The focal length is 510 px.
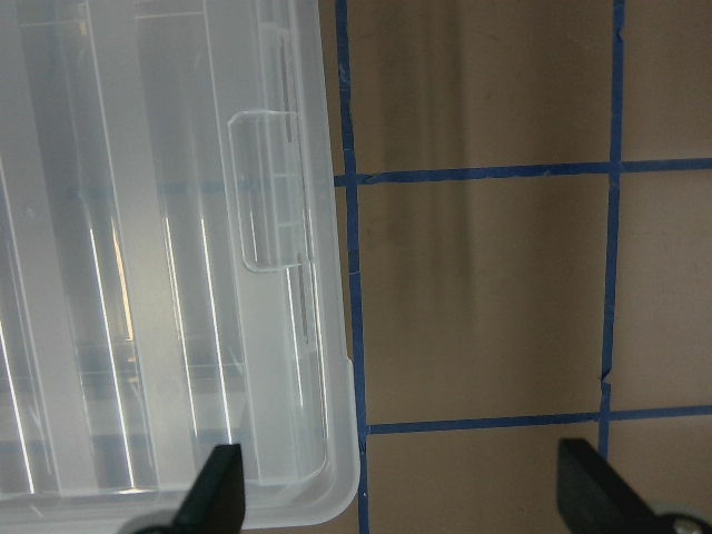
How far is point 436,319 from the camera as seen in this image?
1.578 ft

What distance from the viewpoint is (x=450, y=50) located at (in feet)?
1.44

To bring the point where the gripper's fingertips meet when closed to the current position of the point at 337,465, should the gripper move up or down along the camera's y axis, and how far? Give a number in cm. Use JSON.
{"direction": "down", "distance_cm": 7.4}

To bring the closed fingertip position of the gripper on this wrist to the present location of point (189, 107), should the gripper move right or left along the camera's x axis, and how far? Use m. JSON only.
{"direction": "left", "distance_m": 0.141}

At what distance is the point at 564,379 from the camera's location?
494 mm

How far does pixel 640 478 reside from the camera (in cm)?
51.4

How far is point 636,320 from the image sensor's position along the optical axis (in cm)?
48.5

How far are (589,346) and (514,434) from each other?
112mm

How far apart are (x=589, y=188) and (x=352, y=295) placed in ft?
0.77

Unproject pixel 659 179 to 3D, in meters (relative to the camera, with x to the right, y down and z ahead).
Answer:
(0.267, -0.076, 0.462)

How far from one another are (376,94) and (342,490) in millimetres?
316

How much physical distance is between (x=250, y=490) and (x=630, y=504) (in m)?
0.33

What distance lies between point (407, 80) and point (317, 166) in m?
0.20

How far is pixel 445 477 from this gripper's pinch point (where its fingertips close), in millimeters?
388

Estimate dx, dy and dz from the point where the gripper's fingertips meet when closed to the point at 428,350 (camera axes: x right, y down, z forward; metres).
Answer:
(0.052, 0.023, 0.327)

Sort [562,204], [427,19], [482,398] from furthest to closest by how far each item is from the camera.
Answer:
[482,398], [562,204], [427,19]

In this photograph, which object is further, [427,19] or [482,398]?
[482,398]

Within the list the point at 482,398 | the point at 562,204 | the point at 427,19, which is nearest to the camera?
the point at 427,19

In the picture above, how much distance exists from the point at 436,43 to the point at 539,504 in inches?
17.80

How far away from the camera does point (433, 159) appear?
45.6cm

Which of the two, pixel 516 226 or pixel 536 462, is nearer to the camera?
pixel 516 226

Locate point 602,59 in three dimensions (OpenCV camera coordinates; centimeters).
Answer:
(20.7, -17.7, 44.4)

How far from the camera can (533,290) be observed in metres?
0.48

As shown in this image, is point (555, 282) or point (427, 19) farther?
point (555, 282)

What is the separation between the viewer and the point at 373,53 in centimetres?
43.9

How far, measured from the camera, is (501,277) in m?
0.47

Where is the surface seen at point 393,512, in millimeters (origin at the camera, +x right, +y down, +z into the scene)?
(31, 249, 515)
